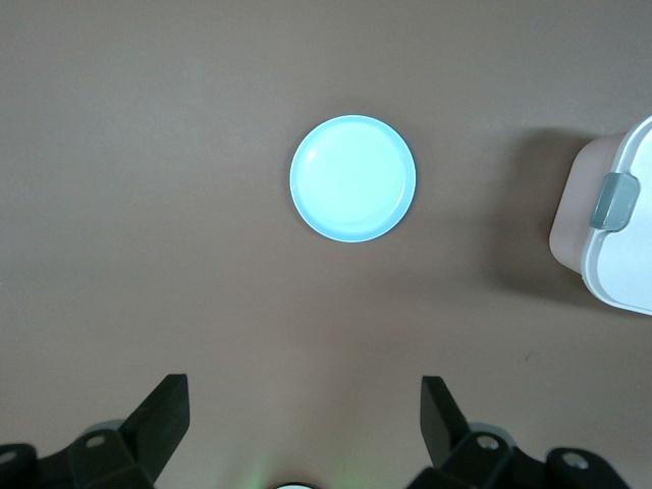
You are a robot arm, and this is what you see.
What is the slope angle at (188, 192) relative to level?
0°.
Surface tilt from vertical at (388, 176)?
86°.
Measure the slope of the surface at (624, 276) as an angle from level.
1°.
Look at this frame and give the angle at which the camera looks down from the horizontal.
79°.
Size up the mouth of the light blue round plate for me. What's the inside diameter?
16.8 cm.
